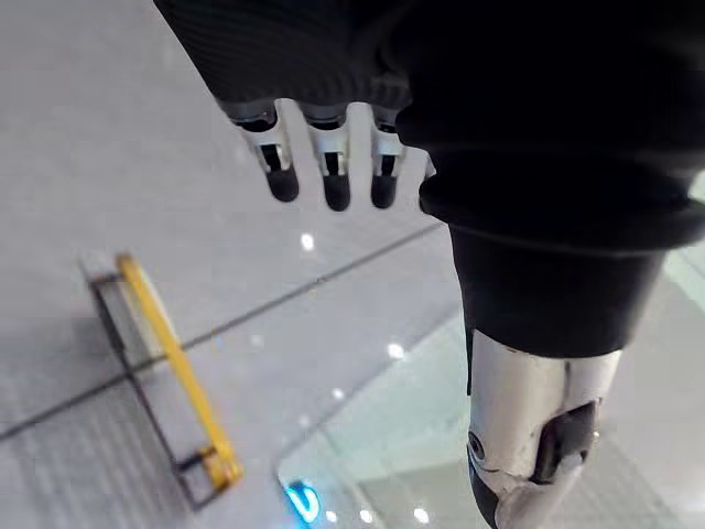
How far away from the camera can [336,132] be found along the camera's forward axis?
6.66 inches

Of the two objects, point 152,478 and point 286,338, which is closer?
point 152,478

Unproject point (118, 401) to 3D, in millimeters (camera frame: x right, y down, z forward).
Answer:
(-266, 139, 362)

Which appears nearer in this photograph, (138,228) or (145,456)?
(145,456)

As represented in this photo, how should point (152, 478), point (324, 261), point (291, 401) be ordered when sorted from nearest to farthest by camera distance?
point (152, 478)
point (291, 401)
point (324, 261)

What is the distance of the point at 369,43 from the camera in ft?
0.30

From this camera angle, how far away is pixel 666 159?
0.258 feet

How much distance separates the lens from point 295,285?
0.55 meters

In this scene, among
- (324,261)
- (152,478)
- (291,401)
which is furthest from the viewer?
(324,261)

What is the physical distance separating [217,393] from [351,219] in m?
0.43

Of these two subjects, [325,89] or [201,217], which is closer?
[325,89]

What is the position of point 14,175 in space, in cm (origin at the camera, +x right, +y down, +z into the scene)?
(-47.8, -13.6, 45.0)

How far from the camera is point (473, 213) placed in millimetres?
74

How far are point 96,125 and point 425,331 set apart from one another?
2.216 feet

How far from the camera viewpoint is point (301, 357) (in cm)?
48.6

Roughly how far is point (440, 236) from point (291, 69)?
737 millimetres

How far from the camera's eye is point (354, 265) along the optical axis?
63.6 cm

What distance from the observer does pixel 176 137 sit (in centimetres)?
62.8

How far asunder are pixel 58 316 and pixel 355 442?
0.39 meters

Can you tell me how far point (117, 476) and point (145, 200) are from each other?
0.39 meters

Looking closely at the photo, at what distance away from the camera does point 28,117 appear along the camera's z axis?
508mm

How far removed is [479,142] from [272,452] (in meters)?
0.43

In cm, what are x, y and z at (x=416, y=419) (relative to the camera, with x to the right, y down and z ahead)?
(8.5, 22.2, 50.8)
